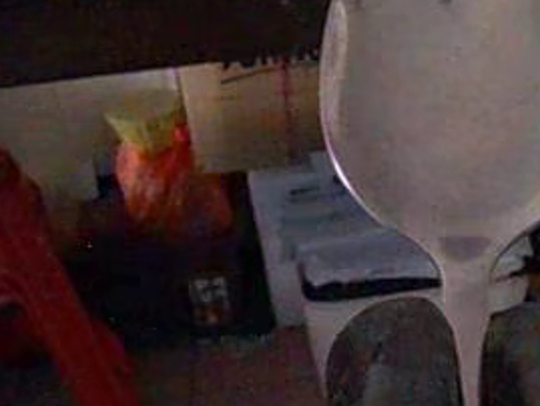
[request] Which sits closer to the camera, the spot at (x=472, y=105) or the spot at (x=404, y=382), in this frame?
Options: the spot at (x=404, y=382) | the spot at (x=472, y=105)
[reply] the spot at (x=404, y=382)
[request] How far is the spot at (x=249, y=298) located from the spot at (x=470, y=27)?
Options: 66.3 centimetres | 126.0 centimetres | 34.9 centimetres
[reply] 126.0 centimetres
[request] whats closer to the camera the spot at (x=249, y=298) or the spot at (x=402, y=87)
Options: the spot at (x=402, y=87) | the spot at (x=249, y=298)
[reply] the spot at (x=402, y=87)
